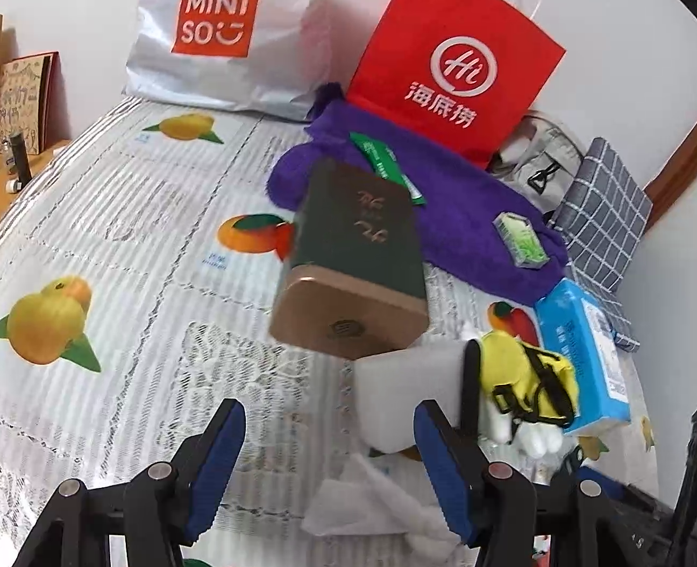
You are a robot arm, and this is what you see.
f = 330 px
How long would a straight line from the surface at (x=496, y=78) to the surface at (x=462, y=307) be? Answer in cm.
30.8cm
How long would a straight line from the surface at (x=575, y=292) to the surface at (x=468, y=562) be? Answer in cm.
28.1cm
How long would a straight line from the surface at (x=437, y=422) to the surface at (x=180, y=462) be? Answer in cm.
7.6cm
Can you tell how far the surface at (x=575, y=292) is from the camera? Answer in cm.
29.5cm
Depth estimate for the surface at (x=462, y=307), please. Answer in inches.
11.3in
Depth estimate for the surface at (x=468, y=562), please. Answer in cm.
14.6cm
